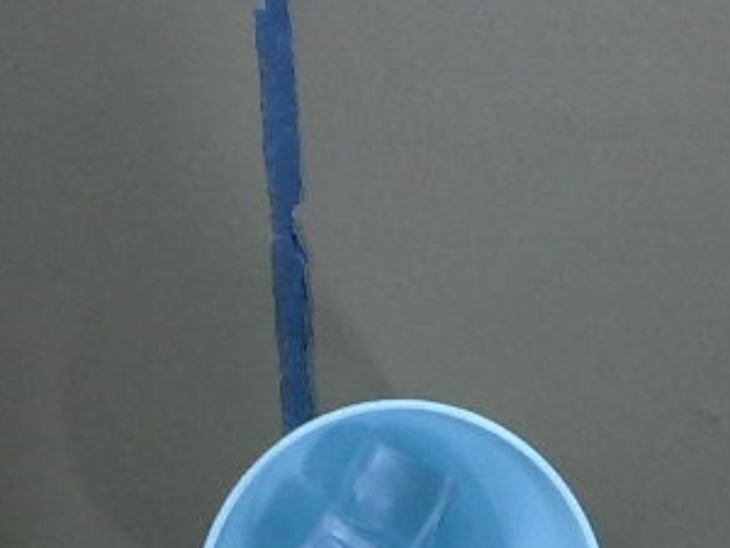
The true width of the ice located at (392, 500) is 2.4 centimeters.
